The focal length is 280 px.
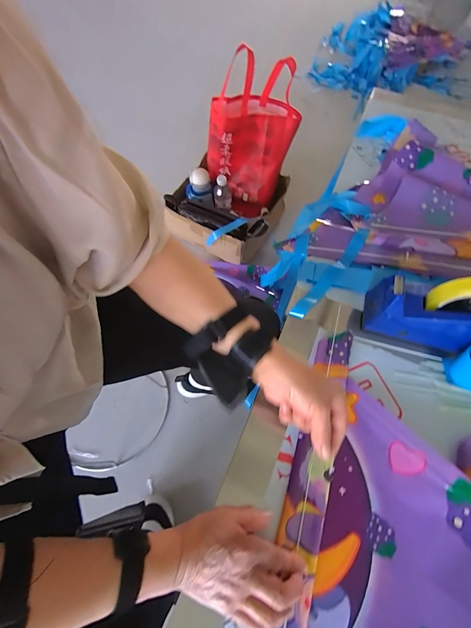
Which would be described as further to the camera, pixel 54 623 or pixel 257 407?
pixel 257 407

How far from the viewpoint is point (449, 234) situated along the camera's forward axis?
0.52 metres

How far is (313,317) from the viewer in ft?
1.57

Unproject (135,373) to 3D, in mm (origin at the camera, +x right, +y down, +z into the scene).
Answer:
(-161, 96, 445)

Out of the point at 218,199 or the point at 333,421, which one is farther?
the point at 218,199

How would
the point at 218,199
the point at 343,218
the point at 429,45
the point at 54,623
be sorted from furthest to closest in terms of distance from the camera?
1. the point at 429,45
2. the point at 218,199
3. the point at 343,218
4. the point at 54,623

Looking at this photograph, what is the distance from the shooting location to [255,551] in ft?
0.99

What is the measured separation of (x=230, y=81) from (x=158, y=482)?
3.929ft

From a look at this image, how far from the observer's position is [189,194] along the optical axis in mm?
1041

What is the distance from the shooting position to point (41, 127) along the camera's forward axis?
15.6 centimetres

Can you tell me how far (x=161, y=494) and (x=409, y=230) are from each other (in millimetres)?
869

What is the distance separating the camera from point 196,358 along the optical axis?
32.1 centimetres

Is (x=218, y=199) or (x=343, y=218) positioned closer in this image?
(x=343, y=218)

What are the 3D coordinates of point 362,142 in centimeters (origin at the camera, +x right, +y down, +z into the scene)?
(32.0, -43.2, 69.7)

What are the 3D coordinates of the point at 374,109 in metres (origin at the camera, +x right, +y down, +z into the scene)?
(0.400, -0.587, 0.793)

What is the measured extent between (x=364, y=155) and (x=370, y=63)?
1.66 metres

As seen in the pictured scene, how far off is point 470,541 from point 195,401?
66.3cm

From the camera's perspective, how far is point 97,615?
24.2cm

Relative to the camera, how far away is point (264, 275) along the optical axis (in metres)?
1.01

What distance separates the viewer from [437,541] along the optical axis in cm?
32.7

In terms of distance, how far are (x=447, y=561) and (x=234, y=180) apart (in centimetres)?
110.8

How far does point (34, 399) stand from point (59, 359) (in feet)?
0.15

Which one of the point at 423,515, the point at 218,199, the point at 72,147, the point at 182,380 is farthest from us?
the point at 218,199
